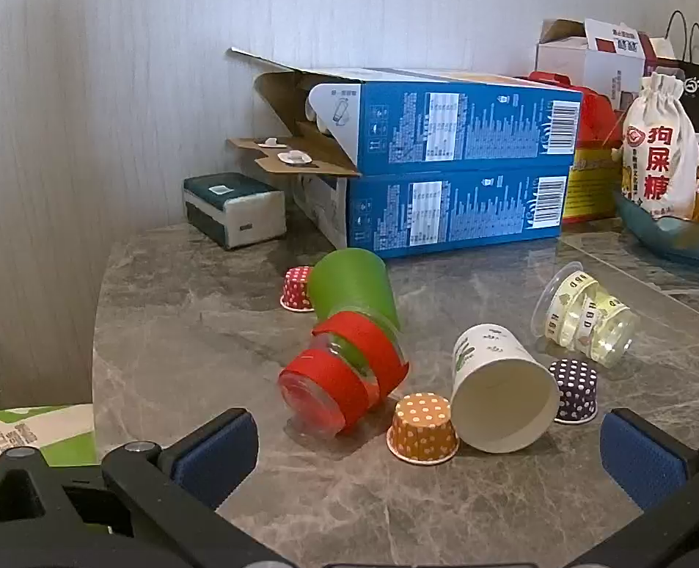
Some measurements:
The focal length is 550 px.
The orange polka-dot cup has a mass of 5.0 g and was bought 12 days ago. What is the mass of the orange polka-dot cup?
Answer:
The orange polka-dot cup has a mass of 5.0 g.
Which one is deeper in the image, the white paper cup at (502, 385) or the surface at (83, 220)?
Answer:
I think the surface at (83, 220).
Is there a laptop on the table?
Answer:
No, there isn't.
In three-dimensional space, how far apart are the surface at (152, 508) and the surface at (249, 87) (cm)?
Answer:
Roughly 75 cm in a straight line.
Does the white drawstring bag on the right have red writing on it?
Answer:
Yes, it has large red characters printed on its front.
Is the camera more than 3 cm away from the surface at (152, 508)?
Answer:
Yes
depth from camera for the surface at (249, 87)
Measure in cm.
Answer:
75 cm from the camera.
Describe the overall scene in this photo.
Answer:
A grey, marble-patterned table holds a scattering of cups, including a green one, a white one lying on its side, clear ones with bands around them and small polka-dot ones. Behind them are two stacked blue boxes, a small dark green and white package, and a white drawstring bag with red writing. Two dark gripper fingers with blue pads reach in from the bottom corners.
